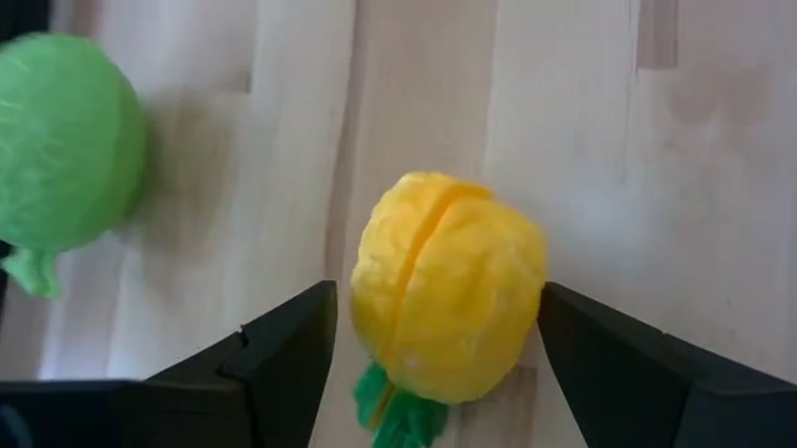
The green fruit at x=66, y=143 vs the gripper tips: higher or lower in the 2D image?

higher

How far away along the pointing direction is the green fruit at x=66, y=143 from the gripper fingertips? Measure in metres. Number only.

0.021

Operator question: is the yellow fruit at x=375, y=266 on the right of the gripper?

nope

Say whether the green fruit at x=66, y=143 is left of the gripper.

yep

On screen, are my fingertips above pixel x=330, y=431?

yep

